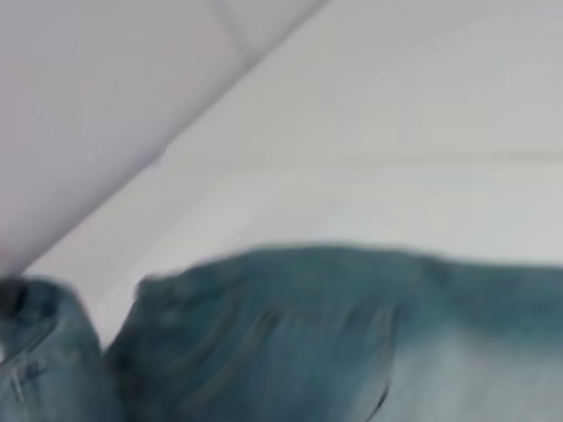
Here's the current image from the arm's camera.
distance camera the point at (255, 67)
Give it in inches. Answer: 41.2 inches.
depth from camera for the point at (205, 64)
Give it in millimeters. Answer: Its depth is about 1000 millimeters.
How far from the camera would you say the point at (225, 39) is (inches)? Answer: It's 39.7 inches away.
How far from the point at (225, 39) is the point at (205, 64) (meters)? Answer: My estimate is 0.042 meters.
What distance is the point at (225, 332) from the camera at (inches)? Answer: I'd estimate 21.7 inches.
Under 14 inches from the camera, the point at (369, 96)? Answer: No
